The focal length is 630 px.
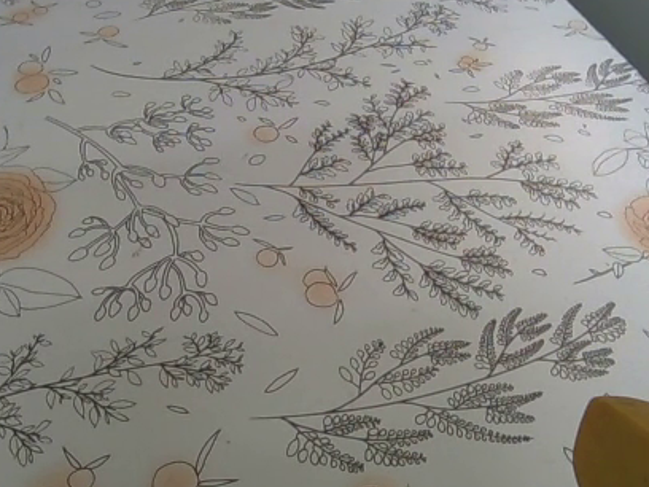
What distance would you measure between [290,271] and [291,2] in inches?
5.77

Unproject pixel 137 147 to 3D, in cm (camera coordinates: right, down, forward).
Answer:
(-6.6, -3.4, 21.5)

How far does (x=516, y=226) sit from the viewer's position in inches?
8.41

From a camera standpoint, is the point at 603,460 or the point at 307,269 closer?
the point at 603,460

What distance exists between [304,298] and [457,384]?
0.048 m

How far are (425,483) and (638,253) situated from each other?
0.355 feet

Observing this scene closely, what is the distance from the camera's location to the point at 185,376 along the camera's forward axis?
16.7 cm

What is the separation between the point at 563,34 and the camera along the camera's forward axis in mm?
285

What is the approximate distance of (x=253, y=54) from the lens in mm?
252

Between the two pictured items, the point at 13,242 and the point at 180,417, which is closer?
the point at 180,417

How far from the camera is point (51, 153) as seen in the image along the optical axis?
208 mm

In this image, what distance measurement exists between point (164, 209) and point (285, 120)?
0.197 ft

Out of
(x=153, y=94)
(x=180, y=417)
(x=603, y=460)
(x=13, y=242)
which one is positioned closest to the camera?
(x=603, y=460)

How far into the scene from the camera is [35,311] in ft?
0.567

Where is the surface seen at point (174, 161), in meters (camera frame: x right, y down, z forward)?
(-0.052, -0.029, 0.213)

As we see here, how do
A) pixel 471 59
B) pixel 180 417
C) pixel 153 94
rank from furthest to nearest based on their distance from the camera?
pixel 471 59, pixel 153 94, pixel 180 417

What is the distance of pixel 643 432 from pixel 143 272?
13.8 cm

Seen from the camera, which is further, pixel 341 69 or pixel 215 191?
pixel 341 69

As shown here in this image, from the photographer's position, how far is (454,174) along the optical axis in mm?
225

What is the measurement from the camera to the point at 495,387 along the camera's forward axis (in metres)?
0.178

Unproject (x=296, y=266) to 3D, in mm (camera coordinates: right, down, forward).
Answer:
(-9, 7, 193)

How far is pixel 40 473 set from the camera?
0.486 ft

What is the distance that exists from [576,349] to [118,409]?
0.421ft
